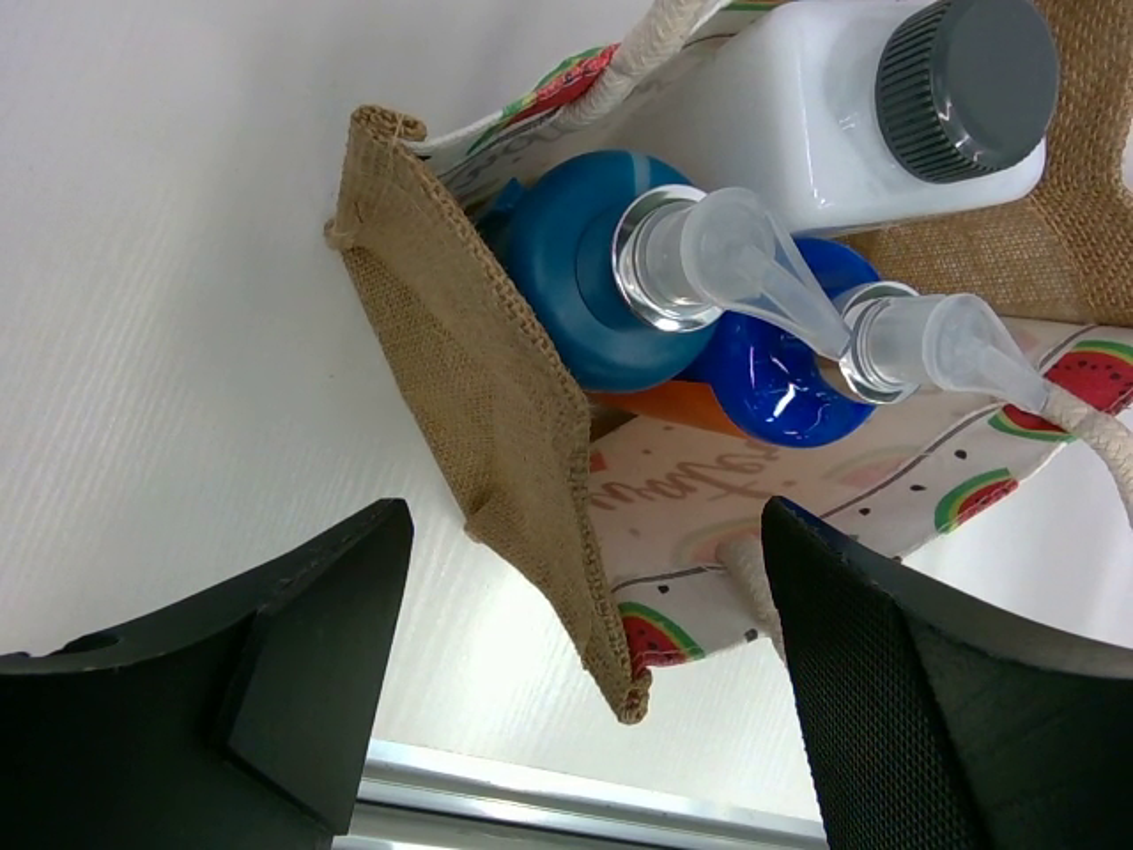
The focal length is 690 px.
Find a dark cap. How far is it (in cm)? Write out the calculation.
Location: (969, 69)
Edge pixels: (877, 91), (1055, 91)
Apparent span = 1055 - 877 = 178 px
Real span: about 3.5 cm
Depth = focal length * real span / apparent span = 690 * 3.5 / 178 = 13.6 cm
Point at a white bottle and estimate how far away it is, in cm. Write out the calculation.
Location: (875, 114)
Edge pixels: (631, 116), (1048, 116)
Apparent span = 1048 - 631 = 417 px
Real span: about 9.0 cm
Depth = focal length * real span / apparent span = 690 * 9.0 / 417 = 14.9 cm
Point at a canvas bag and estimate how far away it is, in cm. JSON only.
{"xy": [462, 372], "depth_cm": 23.2}
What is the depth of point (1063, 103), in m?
0.200
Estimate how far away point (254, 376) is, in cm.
25.7
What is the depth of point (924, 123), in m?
0.134
